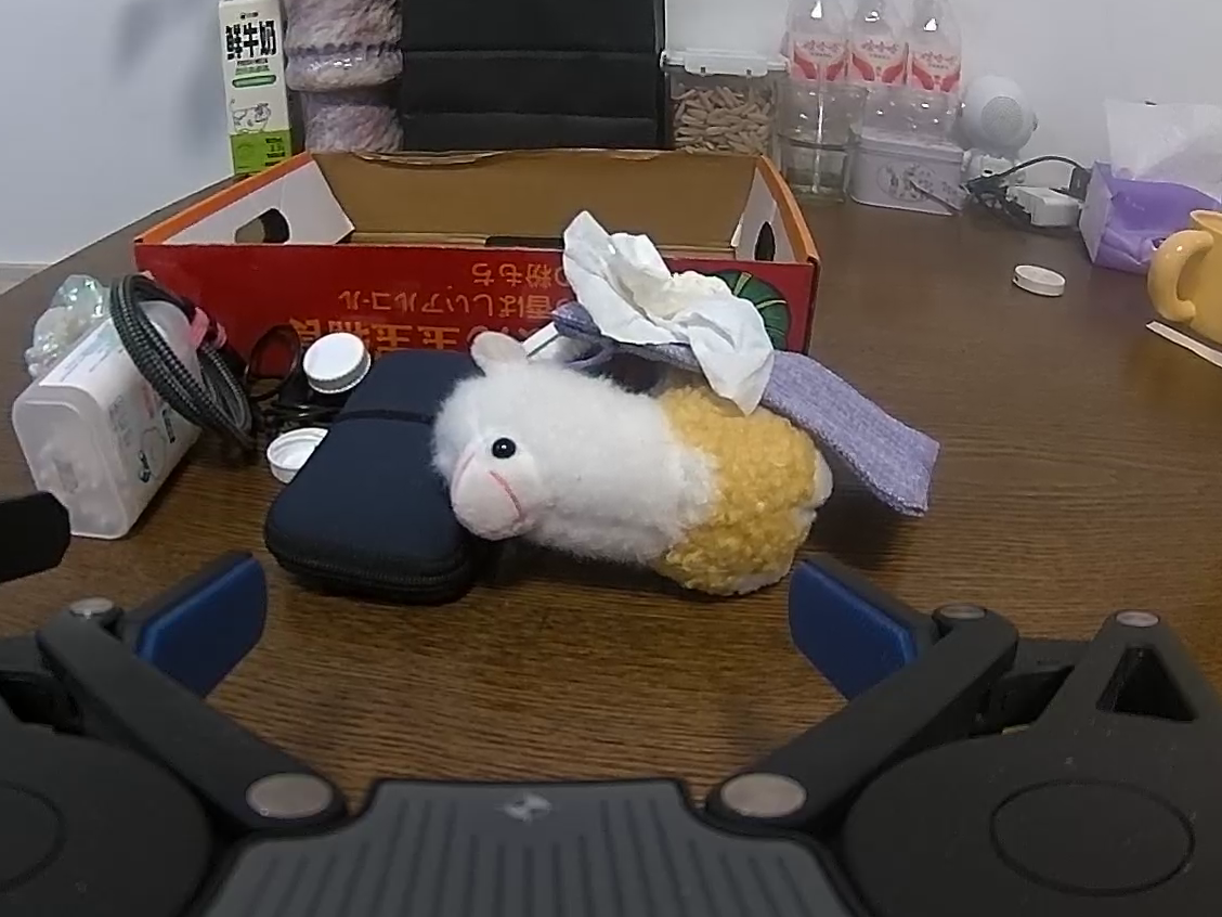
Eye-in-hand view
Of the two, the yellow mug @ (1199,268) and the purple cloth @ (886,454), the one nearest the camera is the purple cloth.
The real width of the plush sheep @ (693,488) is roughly 2.0 inches.
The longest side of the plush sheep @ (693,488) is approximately 4.7 inches.
